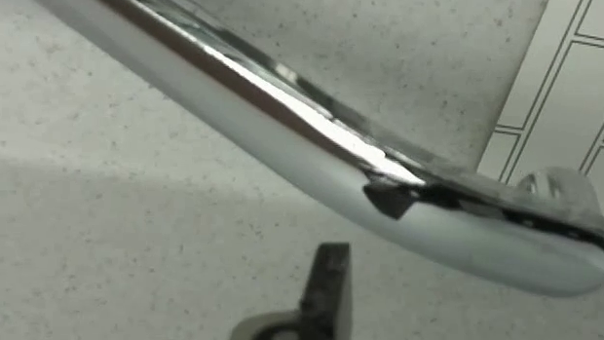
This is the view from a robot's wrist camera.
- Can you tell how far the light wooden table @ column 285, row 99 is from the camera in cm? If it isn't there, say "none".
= none
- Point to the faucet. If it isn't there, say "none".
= column 259, row 111
